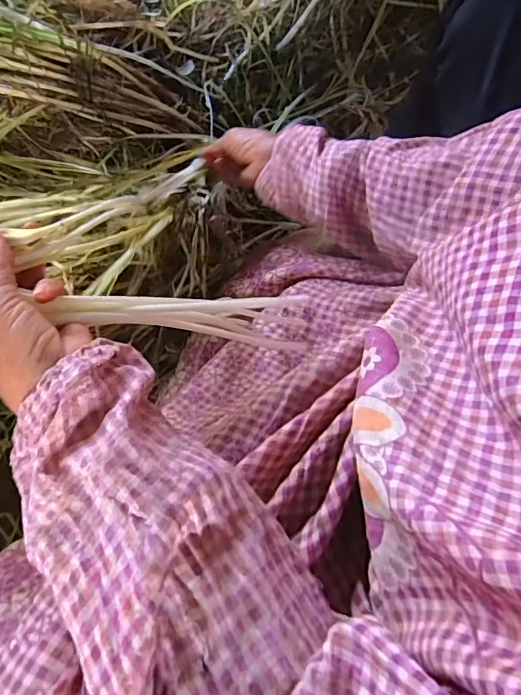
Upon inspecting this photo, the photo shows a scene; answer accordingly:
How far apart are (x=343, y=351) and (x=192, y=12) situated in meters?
0.663

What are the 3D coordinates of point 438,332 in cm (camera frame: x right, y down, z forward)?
(10.9, -1.7, 34.4)

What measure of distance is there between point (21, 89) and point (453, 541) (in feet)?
1.801

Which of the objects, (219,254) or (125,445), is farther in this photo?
(219,254)

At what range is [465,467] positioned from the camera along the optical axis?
10.86 inches

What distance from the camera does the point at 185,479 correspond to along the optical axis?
262 millimetres

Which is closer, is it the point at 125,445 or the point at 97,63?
the point at 125,445

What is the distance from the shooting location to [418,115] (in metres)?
0.466

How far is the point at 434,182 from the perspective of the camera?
1.301 feet

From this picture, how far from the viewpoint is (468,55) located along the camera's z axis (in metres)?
0.437

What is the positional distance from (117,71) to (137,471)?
53.4cm

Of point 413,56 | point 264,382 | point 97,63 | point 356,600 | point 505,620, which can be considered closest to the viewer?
point 505,620

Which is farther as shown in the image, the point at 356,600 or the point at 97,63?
the point at 97,63

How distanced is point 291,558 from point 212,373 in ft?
0.603

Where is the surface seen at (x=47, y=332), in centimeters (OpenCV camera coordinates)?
(-12.5, -1.0, 26.9)

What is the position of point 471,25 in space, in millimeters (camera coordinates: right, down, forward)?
(196, -301, 422)

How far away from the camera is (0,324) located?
0.851 ft

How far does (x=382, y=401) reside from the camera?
0.990 ft

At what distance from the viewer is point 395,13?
2.199 ft

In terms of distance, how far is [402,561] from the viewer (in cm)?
28.2

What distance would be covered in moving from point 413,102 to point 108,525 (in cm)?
44.8

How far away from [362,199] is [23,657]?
15.35 inches

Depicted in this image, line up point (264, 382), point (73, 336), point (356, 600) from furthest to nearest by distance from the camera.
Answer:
point (264, 382) > point (356, 600) > point (73, 336)
